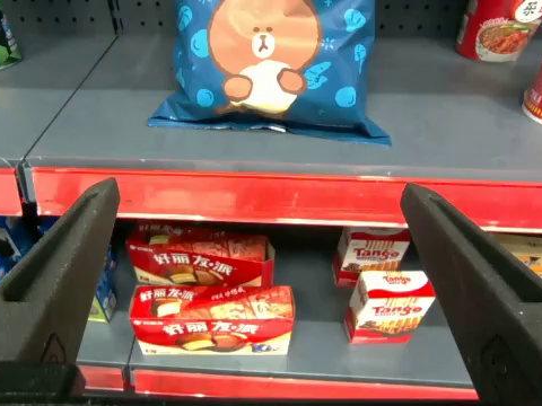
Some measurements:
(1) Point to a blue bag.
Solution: [267, 62]
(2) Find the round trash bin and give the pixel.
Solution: not in this picture
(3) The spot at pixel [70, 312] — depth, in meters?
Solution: 0.082 m
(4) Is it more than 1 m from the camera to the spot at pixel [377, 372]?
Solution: no
